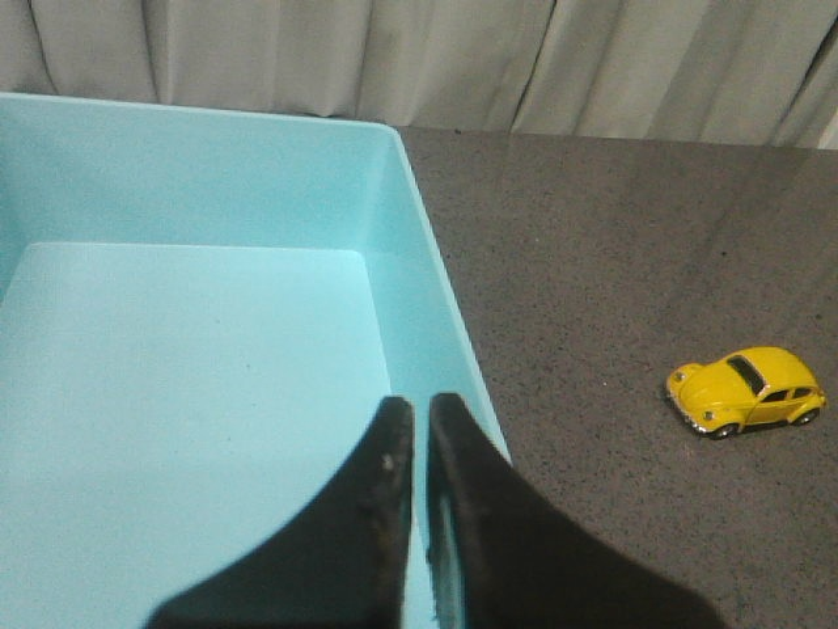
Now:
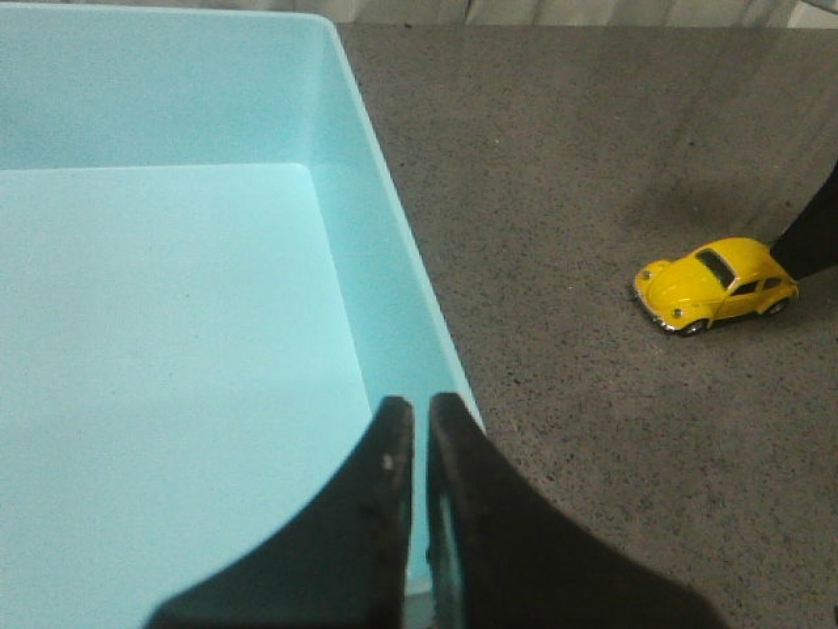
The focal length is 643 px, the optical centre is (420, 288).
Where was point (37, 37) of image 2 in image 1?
[142, 131]
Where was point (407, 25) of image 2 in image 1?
[457, 131]
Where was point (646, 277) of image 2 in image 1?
[678, 378]
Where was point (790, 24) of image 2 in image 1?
[820, 144]
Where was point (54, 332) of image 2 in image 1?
[126, 391]
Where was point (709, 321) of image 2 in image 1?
[739, 426]
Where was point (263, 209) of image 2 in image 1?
[320, 290]
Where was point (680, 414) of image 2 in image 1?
[710, 516]
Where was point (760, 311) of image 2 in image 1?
[790, 419]
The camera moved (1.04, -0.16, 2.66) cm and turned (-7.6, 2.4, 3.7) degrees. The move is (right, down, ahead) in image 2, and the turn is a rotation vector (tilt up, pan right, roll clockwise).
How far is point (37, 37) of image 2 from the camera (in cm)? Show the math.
In image 1: (142, 131)
Lens distortion: small
Corrected for the turn = (142, 131) rotated by (7.6, -2.4, -3.7) degrees = (84, 54)
Shift in x = 84 − 37 = 47 px
Pixels from centre = 84 − 420 = -336 px
Depth = (focal length × move right − pixels from centre × move ahead) / shift = (643 × 1.04 − (-336) × 2.66) / 47 = (668.72 − (-893.76)) / 47 = 1562.48 / 47 = 33.2 cm
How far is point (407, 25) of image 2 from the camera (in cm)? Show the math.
In image 1: (457, 131)
Lens distortion: small
Corrected for the turn = (457, 131) rotated by (7.6, -2.4, -3.7) degrees = (418, 36)
Shift in x = 418 − 407 = 11 px
Pixels from centre = 418 − 420 = -2 px
Depth = (focal length × move right − pixels from centre × move ahead) / shift = (643 × 1.04 − (-2) × 2.66) / 11 = (668.72 − (-5.32)) / 11 = 674.04 / 11 = 61.3 cm
